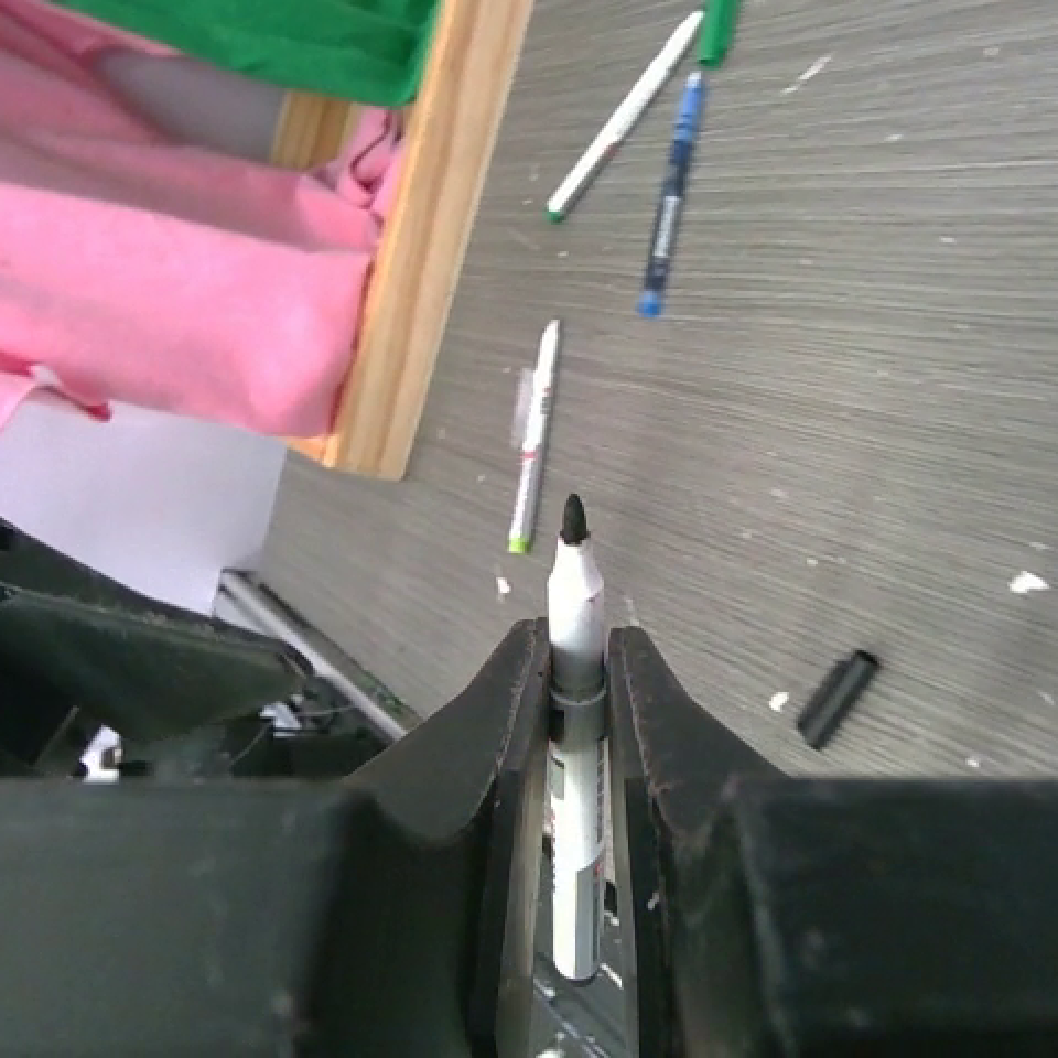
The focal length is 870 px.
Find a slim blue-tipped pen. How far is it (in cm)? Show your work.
Position in the image: (688, 115)
Edge pixels: (647, 316), (697, 72)
Span in pixels = √((697 - 647)² + (316 - 72)²) = 249 px
True span ≈ 12.0 cm
Depth = focal length · true span / span in pixels = 870 · 12.0 / 249 = 41.9 cm
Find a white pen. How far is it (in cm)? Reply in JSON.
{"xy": [644, 89], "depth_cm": 43.9}
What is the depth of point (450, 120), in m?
0.52
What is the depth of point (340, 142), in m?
0.68
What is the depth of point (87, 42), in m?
0.57
